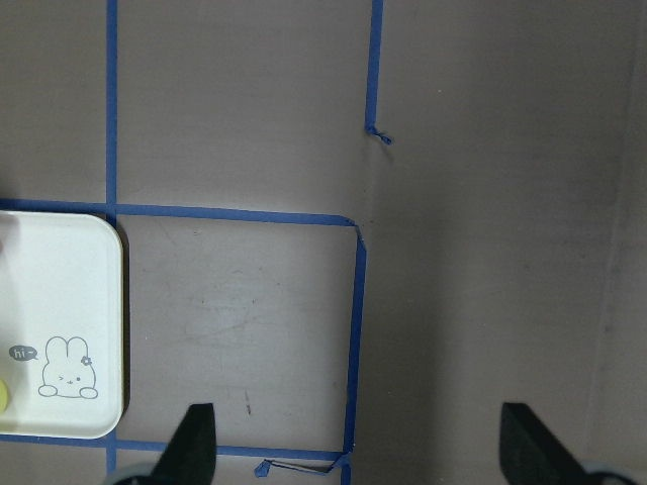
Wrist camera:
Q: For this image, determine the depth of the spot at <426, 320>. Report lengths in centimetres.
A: about 45.9 cm
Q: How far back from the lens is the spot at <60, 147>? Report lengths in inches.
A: about 17.3 in
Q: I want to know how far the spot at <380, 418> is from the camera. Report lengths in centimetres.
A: about 47.2 cm
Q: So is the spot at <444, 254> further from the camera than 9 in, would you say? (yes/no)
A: yes
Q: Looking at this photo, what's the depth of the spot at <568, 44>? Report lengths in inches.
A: about 16.8 in
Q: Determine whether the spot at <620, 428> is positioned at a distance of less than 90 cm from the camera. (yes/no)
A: yes
